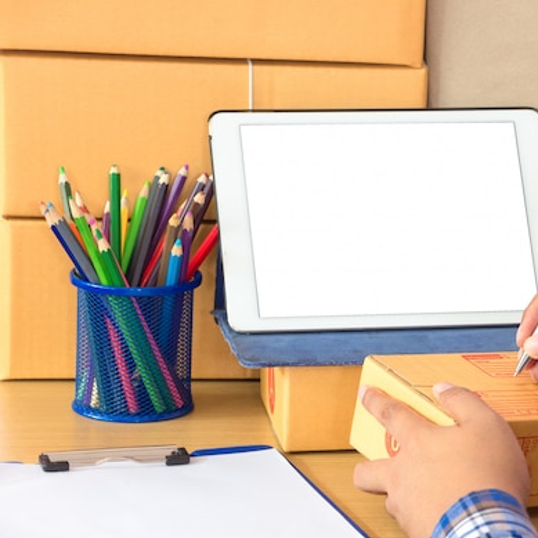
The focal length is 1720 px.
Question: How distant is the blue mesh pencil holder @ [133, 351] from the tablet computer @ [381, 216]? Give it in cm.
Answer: About 20.9 cm.

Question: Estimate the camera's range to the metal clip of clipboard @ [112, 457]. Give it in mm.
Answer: Roughly 1108 mm.

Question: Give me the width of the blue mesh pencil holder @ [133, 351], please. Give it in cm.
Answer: Roughly 9.2 cm.

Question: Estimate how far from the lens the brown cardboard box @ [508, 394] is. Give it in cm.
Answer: That's 109.0 cm.

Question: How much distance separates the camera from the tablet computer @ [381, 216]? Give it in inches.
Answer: 49.8 in, roughly.

